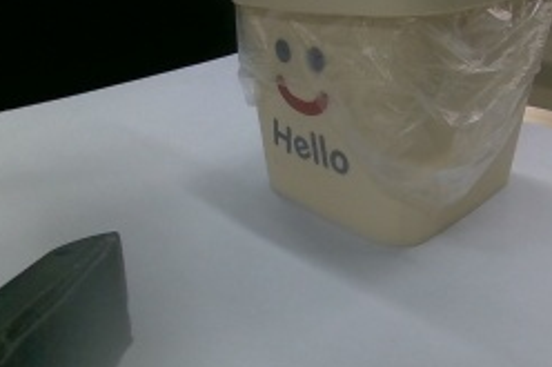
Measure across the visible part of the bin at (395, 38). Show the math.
Actual span ≈ 17.3 cm
Edges: (248, 97), (526, 97)
Span in the image = 526 - 248 = 278 px
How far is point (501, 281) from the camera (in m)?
0.258
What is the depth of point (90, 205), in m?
0.349
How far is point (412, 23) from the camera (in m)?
0.219
